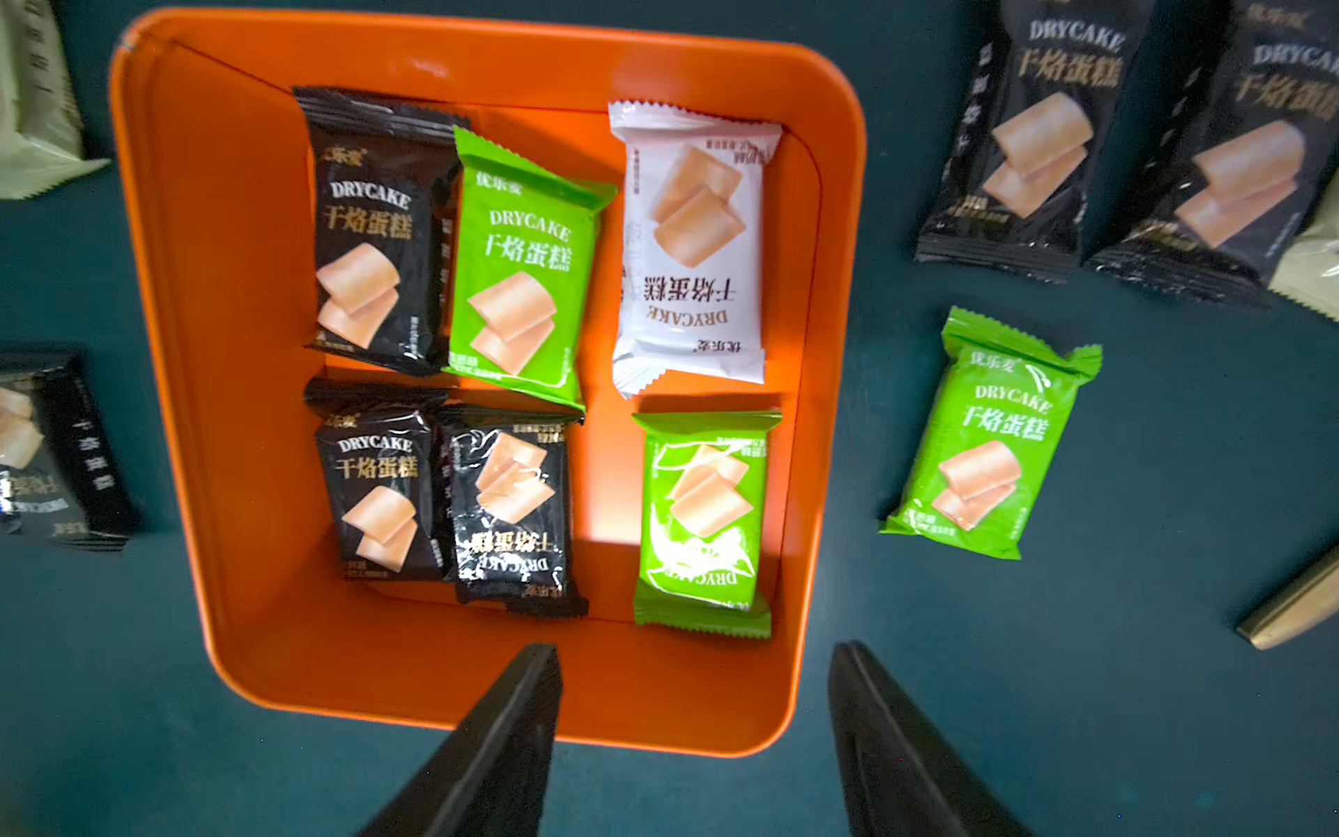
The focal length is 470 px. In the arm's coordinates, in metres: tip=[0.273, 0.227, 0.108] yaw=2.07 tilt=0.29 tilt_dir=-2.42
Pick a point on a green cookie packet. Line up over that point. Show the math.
Green cookie packet: at (704, 486)
Going straight down, the gripper lands at: (705, 517)
Gap right in the image ≈ 0.000 m
Gap up in the image ≈ 0.012 m
Image right, in the arm's axes = (cos(yaw), sin(yaw)) = (cos(2.07), sin(2.07)) = (-0.479, 0.878)
Image up, in the arm's axes = (-sin(yaw), cos(yaw)) = (-0.878, -0.479)
Move = gap right * image right + gap up * image up = 0.000 * (-0.479, 0.878) + 0.012 * (-0.878, -0.479) = (-0.011, -0.006) m
New position = tip + move = (0.273, 0.227) + (-0.011, -0.006) = (0.262, 0.221) m
Length of the move = sqrt((-0.011)^2 + (-0.006)^2) = 0.013 m
Lined up to begin with (within 0.02 m)? 0.013 < 0.02, so yes
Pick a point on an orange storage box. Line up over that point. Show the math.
Orange storage box: at (323, 643)
Going straight down, the gripper lands at: (705, 517)
Gap right in the image ≈ -0.141 m
Gap up in the image ≈ -0.044 m
Image right, in the arm's axes = (cos(yaw), sin(yaw)) = (cos(2.07), sin(2.07)) = (-0.479, 0.878)
Image up, in the arm's axes = (-sin(yaw), cos(yaw)) = (-0.878, -0.479)
Move = gap right * image right + gap up * image up = -0.141 * (-0.479, 0.878) + (-0.044) * (-0.878, -0.479) = (0.106, -0.103) m
New position = tip + move = (0.273, 0.227) + (0.106, -0.103) = (0.379, 0.124) m
Length of the move = sqrt(0.106^2 + (-0.103)^2) = 0.148 m
Lined up to begin with (within 0.02 m)? 0.148 >= 0.02, so no
